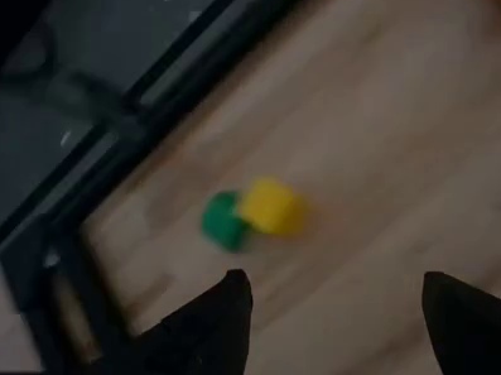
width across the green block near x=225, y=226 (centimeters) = 3.3
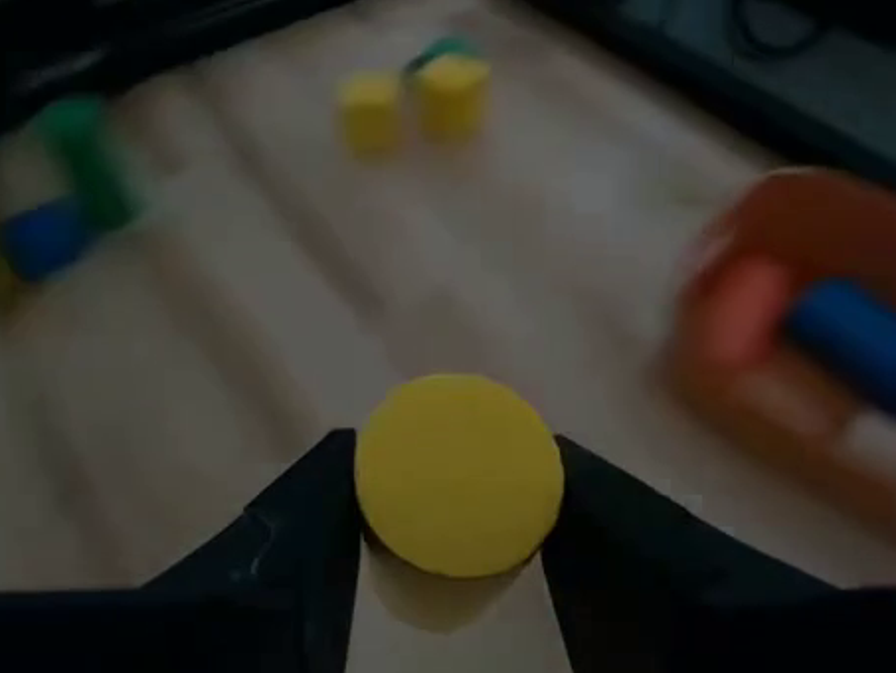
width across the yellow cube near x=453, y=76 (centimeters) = 3.9
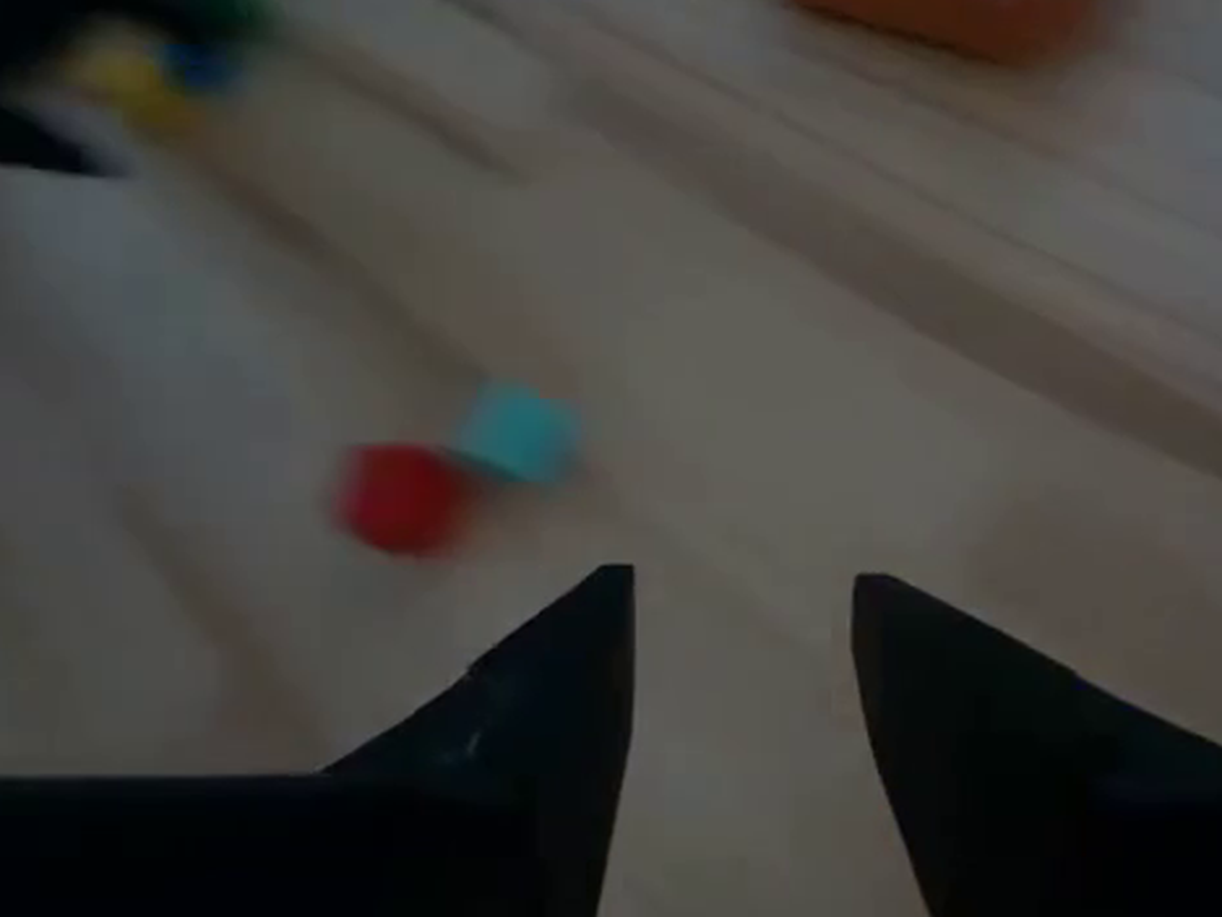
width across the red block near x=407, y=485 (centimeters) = 4.1
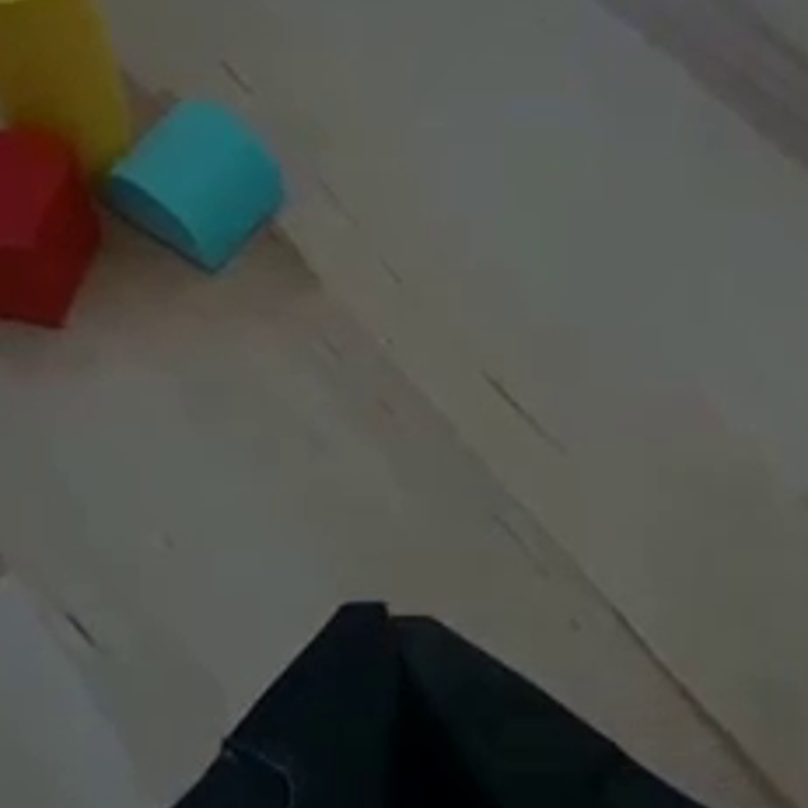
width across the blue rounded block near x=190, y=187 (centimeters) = 3.2
